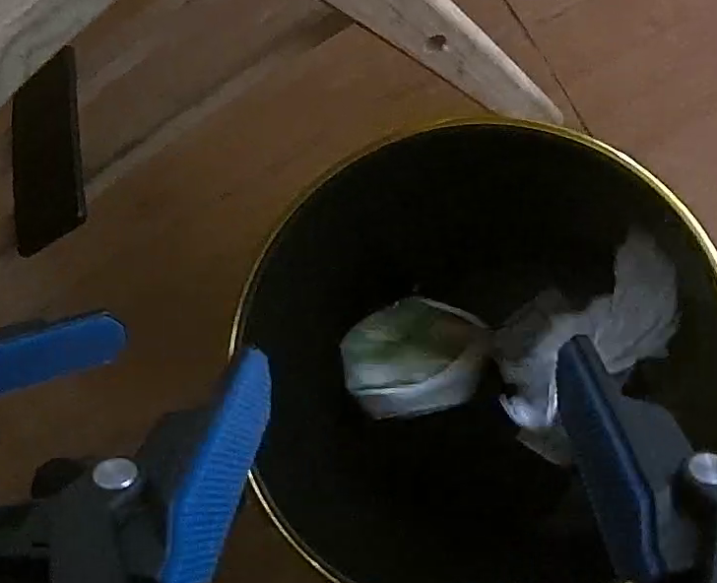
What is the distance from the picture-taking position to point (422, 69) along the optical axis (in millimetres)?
578

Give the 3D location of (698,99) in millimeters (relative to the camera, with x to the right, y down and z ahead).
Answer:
(315, -171, 474)

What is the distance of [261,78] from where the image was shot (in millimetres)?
644

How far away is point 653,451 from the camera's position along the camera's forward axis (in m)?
0.079

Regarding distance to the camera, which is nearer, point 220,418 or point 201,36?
point 220,418

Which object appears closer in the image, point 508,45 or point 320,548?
point 320,548

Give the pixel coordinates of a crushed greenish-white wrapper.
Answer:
(413, 358)

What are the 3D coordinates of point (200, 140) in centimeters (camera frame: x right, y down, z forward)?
(-18.5, -17.0, 66.7)

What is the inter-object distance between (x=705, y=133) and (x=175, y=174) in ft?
1.864

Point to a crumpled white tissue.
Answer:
(639,307)

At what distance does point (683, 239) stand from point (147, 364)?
22.49 inches

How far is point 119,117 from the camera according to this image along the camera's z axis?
0.721 meters

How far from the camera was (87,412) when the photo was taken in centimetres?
68.3

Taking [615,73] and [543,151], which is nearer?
[543,151]

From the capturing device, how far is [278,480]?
12.09 inches

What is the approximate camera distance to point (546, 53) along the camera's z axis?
1.735 feet

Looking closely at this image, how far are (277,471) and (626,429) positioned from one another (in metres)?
0.253

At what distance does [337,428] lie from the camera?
15.42 inches

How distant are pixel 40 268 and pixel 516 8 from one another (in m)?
0.681
